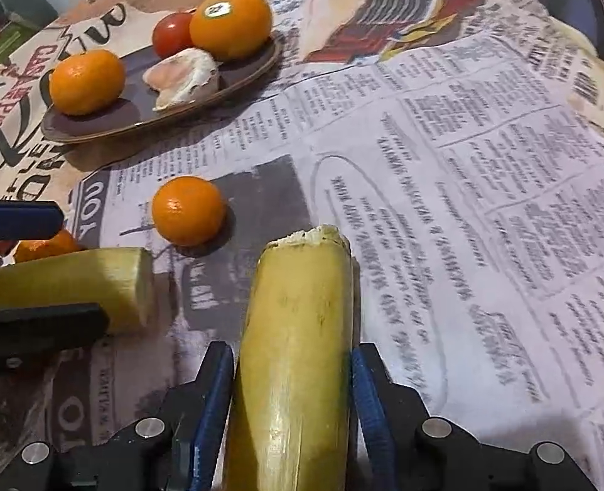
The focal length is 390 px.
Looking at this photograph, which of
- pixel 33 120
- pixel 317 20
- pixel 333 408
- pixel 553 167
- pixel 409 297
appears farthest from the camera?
pixel 33 120

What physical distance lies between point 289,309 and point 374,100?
145 mm

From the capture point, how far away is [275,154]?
208 mm

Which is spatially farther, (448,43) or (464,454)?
(448,43)

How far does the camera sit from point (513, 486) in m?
0.06

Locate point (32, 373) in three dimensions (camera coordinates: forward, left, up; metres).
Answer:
(0.147, 0.130, -0.061)

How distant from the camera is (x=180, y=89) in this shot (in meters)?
0.22

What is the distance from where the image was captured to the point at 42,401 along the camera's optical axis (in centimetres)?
13.8

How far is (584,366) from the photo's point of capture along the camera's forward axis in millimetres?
106

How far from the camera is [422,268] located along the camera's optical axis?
146 millimetres

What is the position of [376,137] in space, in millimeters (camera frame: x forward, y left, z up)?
(194, -39, 56)

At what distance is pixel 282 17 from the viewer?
31.5 centimetres

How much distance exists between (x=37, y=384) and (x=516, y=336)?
8.07 inches

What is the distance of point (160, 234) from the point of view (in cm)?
17.3

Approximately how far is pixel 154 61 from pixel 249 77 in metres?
0.15

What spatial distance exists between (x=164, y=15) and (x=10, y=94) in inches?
8.60

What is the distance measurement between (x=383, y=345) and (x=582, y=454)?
0.08m

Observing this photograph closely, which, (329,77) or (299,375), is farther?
(329,77)

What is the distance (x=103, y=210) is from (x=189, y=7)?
0.33 meters

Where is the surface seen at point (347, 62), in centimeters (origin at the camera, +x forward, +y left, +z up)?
(24.1, -3.1, 12.3)

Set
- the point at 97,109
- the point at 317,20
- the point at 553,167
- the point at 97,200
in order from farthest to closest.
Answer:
the point at 317,20, the point at 97,109, the point at 97,200, the point at 553,167

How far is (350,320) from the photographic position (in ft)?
0.41

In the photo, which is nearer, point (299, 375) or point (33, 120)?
point (299, 375)
